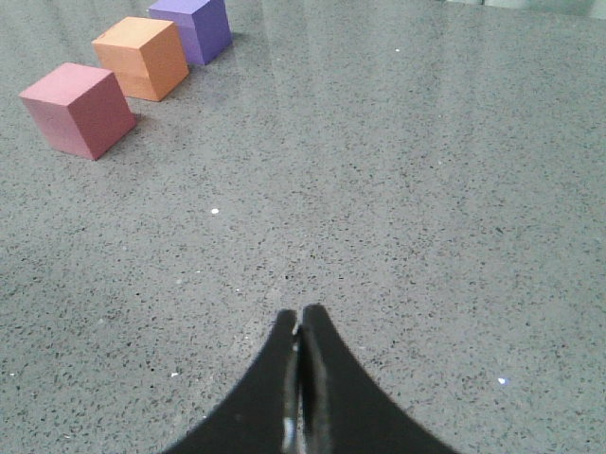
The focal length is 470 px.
the point at x=470, y=430 range from camera: 0.244 meters
the point at x=469, y=125 range from camera: 0.417 meters
the point at x=499, y=370 range from camera: 0.264 meters
the point at x=278, y=182 range from camera: 0.389 meters
the point at x=33, y=146 range from camera: 0.457 meters
the point at x=233, y=263 range from camera: 0.333 meters
direct distance the point at x=33, y=146–the point at x=470, y=430: 0.445 meters
Euclidean distance the point at x=360, y=189 to the point at x=499, y=370: 0.167 meters
